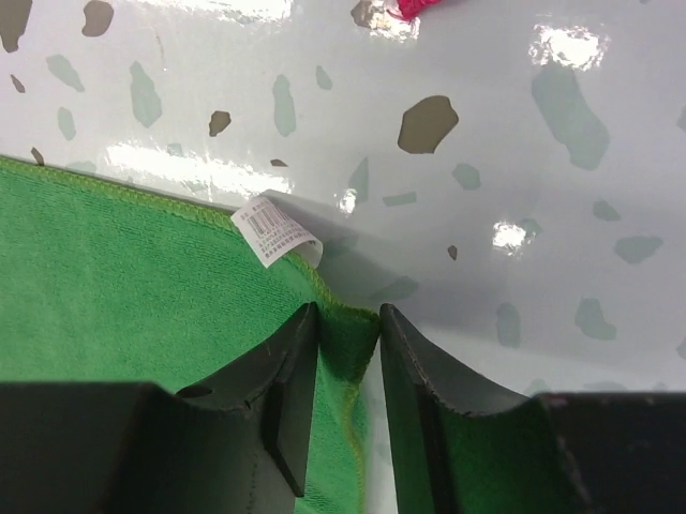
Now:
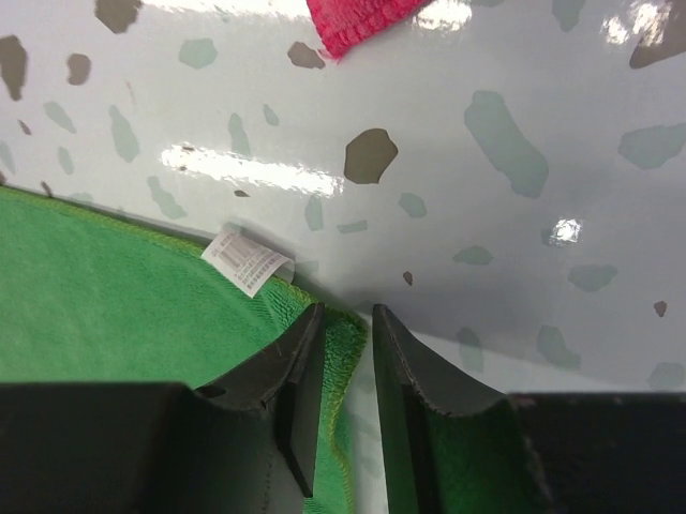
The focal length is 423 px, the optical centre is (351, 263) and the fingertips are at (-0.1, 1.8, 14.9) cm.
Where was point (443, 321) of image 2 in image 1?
[484, 297]
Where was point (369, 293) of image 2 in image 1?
[409, 269]
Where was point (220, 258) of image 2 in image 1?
[248, 223]
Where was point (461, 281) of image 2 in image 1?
[507, 254]
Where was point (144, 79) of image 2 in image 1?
[177, 34]
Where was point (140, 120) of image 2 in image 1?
[168, 79]
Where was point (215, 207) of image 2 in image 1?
[246, 177]
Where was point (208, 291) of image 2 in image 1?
[227, 270]
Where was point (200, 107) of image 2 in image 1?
[242, 67]
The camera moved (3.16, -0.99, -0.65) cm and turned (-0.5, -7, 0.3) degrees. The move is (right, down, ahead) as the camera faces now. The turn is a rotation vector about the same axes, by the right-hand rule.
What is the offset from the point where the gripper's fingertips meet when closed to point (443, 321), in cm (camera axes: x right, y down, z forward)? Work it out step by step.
Same point in image 1: (484, 297)
Lens distortion: small
Without the rotation = (484, 297) rotated by (0.5, 7, -0.3) degrees = (543, 294)
Shift in x = 543 - 443 = 100 px
Pixels from centre = 543 - 351 = 192 px
Depth = (focal length * move right - pixels from centre * move ahead) / shift = (423 * 3.16 - 192 * (-0.65)) / 100 = (1336.68 - (-124.8)) / 100 = 1461.48 / 100 = 14.6 cm
Right of the camera = (x - centre x) * depth / focal length = (443 - 351) * 14.6 / 423 = 3.2 cm
Down from the camera = (y - centre y) * depth / focal length = (321 - 263) * 14.6 / 423 = 2.0 cm
From the fingertips = (right, down, depth) - fingertips = (3.2, 2.0, 14.6) - (-0.1, 1.8, 14.9) = (3.3, 0.2, -0.3) cm
Between the fingers? maybe
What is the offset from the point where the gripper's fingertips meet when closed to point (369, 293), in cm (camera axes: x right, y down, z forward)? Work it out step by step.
Same point in image 1: (409, 269)
Lens distortion: small
Without the rotation = (409, 269) rotated by (0.5, 7, -0.3) degrees = (463, 265)
Shift in x = 463 - 369 = 94 px
Pixels from centre = 463 - 351 = 112 px
Depth = (focal length * move right - pixels from centre * move ahead) / shift = (423 * 3.16 - 112 * (-0.65)) / 94 = (1336.68 - (-72.8)) / 94 = 1409.48 / 94 = 15.0 cm
Right of the camera = (x - centre x) * depth / focal length = (369 - 351) * 15.0 / 423 = 0.6 cm
Down from the camera = (y - centre y) * depth / focal length = (293 - 263) * 15.0 / 423 = 1.1 cm
From the fingertips = (right, down, depth) - fingertips = (0.6, 1.1, 15.0) - (-0.1, 1.8, 14.9) = (0.7, -0.7, 0.1) cm
Between the fingers? maybe
